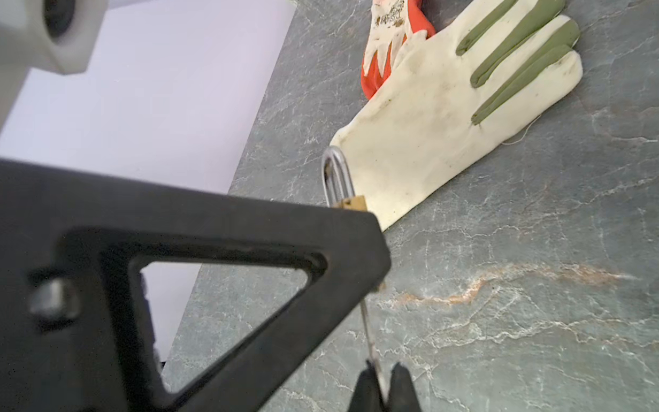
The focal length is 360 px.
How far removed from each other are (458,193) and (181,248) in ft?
0.811

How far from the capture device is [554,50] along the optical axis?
0.238 meters

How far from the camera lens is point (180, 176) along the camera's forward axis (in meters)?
0.662

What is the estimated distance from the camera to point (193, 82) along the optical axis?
665mm

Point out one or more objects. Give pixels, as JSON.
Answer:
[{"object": "thin metal key", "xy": [368, 336]}]

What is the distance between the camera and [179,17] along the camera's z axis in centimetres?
64.8

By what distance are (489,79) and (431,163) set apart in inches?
3.23

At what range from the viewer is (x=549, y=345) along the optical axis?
207 millimetres

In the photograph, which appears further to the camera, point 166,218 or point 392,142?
point 392,142

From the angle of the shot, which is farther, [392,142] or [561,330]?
[392,142]

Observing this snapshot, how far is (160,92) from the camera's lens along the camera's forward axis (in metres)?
0.640

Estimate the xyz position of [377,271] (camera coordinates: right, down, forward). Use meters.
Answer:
(0.013, 0.015, 0.089)

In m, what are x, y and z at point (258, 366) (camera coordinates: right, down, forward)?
(-0.013, 0.030, 0.077)

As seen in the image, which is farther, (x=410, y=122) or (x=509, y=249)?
(x=410, y=122)

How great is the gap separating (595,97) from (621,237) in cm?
9.4

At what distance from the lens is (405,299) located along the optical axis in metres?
0.299

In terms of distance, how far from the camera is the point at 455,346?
255mm

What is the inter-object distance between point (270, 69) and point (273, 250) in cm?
71.2
